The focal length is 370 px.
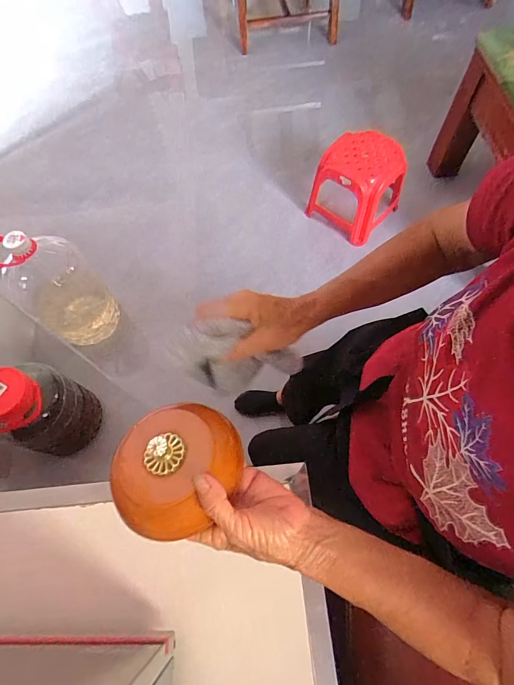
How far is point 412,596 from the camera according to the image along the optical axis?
0.296m

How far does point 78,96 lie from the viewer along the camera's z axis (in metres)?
2.086

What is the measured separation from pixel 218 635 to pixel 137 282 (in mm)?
1146

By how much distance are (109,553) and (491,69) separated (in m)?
1.674

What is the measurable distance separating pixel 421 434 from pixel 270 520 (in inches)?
6.12

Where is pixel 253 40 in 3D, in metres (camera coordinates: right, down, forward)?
(-0.022, -1.699, 2.072)

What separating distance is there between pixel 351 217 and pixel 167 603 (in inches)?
58.25

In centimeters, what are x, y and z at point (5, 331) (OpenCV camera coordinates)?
(-81.3, -3.6, 119.4)

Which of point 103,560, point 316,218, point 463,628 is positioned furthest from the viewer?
point 316,218

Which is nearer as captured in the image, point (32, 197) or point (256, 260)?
point (256, 260)

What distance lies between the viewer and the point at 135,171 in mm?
1657

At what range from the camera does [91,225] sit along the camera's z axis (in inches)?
70.99

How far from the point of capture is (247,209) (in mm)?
1580

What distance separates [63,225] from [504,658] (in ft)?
6.712

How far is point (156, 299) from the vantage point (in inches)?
55.08

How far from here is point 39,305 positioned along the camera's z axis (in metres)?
1.147

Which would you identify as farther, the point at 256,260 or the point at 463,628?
the point at 256,260

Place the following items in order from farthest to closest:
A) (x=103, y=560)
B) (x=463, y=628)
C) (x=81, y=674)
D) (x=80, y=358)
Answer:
(x=80, y=358) → (x=103, y=560) → (x=81, y=674) → (x=463, y=628)

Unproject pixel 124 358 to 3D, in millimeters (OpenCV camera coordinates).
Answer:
(-522, 64, 1453)

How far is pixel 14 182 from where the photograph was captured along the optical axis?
65.20 inches

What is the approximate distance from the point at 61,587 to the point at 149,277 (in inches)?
41.79

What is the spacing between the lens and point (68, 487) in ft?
1.973

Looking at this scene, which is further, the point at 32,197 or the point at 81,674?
the point at 32,197
